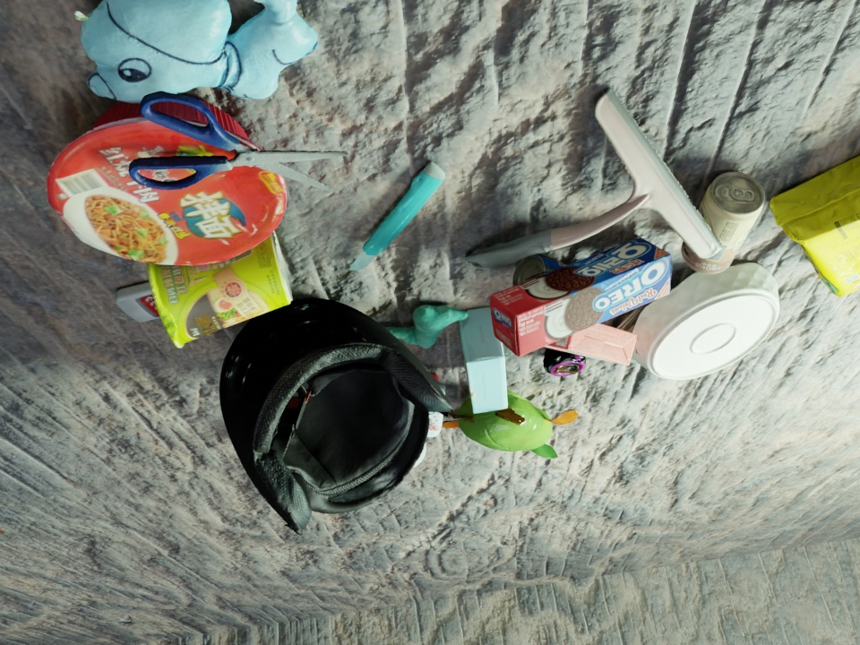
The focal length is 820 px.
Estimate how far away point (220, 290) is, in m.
0.768
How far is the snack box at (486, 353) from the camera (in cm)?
109.5
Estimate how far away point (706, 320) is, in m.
1.054
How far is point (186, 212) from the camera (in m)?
0.669
